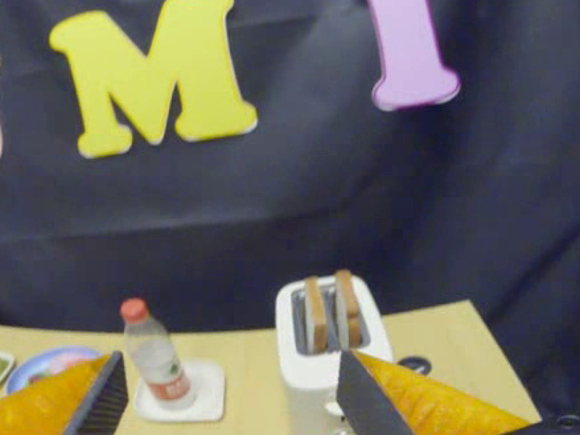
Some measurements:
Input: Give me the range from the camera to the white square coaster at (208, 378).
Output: Approx. 585 millimetres.
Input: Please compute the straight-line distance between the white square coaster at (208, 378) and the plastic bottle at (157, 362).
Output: Approx. 149 millimetres.
